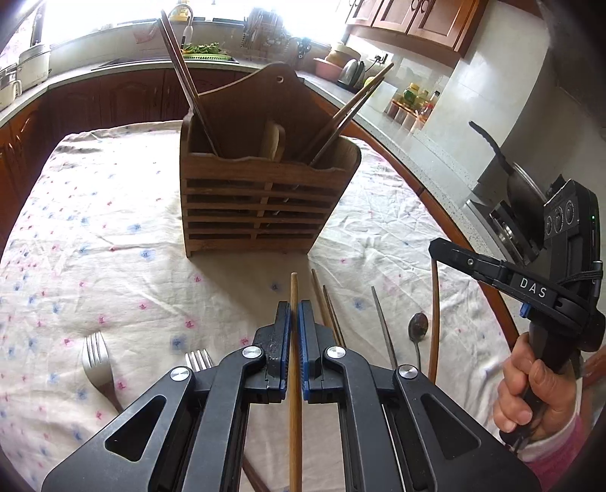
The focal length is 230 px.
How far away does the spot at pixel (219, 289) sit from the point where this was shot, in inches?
Approx. 8.4 inches.

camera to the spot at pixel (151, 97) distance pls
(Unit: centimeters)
Approx. 81.5 centimeters.

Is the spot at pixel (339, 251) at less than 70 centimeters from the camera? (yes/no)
Yes.

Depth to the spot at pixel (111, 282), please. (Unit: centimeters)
Approx. 17.5 centimeters.

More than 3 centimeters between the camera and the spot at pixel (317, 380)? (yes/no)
Yes.

